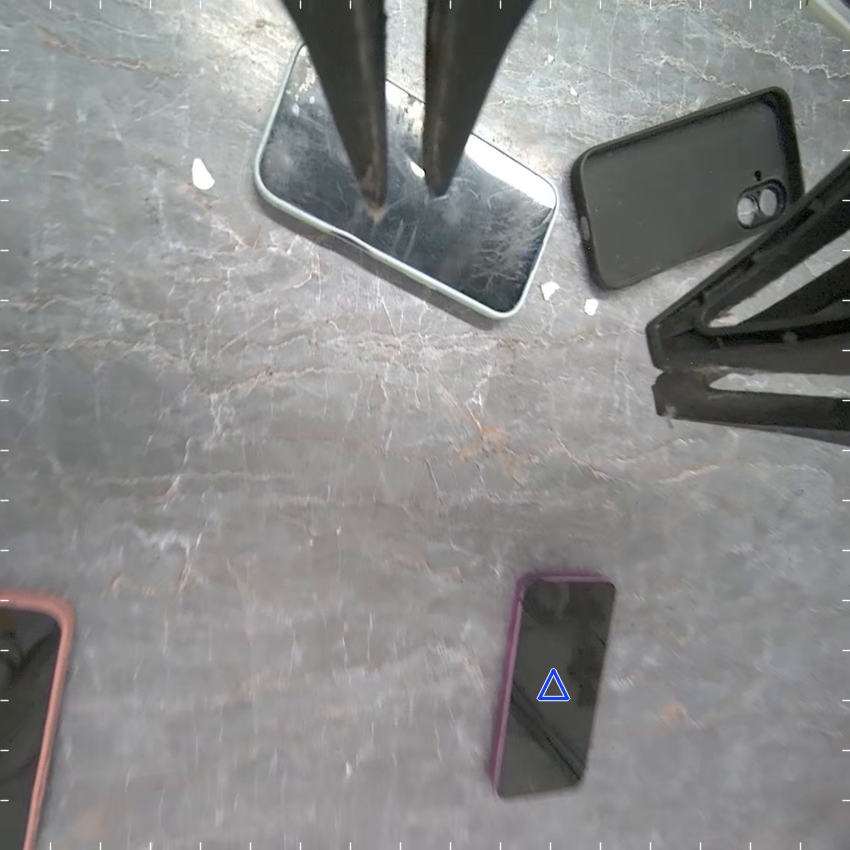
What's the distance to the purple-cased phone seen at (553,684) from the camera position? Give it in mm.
319 millimetres
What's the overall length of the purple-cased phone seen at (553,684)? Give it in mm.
150 millimetres
